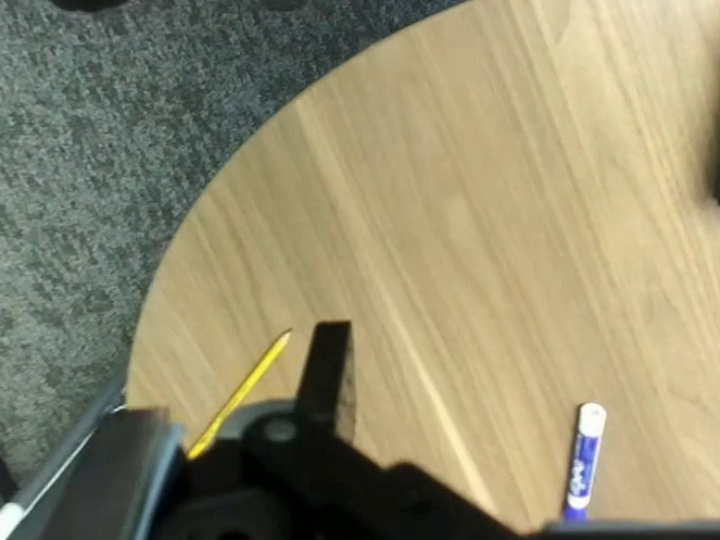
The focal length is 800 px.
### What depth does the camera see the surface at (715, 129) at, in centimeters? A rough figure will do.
Around 52 cm.

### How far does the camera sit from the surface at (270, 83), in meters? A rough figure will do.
Around 1.36 m.

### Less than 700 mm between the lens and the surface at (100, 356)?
No.

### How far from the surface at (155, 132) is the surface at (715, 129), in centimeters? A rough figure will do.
Around 112 cm.

